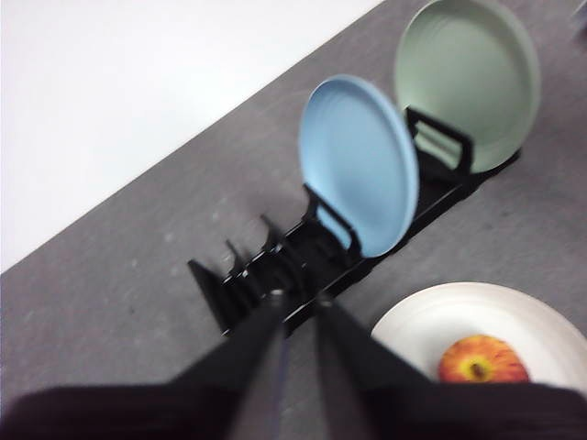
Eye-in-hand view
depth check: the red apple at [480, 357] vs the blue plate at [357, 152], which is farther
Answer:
the blue plate
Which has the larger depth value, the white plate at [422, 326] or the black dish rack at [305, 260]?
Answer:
the black dish rack
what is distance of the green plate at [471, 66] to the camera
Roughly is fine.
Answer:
488 millimeters
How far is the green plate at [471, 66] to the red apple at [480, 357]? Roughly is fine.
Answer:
333 millimeters
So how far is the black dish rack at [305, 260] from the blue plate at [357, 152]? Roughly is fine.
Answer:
147 millimeters
